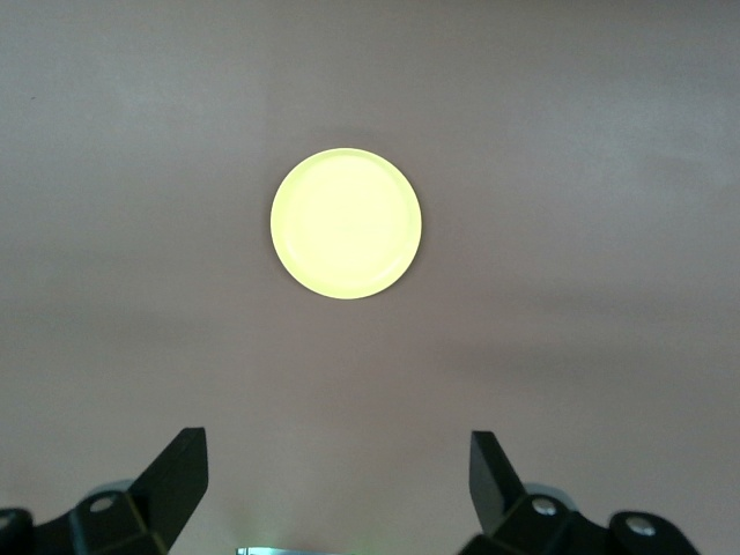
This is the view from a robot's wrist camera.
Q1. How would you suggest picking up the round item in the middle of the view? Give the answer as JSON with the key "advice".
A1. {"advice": "Grip it gently by the rim and keep it level as you lift."}

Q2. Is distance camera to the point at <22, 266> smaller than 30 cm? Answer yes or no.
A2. no

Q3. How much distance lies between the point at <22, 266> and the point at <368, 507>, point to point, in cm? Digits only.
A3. 57.8

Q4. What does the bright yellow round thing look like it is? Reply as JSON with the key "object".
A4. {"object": "plate"}

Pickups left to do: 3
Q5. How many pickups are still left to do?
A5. 3 pickups

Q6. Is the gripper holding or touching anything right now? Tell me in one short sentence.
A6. The gripper's open fingers aren't holding or touching anything.

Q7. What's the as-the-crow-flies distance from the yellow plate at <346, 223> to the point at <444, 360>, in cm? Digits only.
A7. 22.5

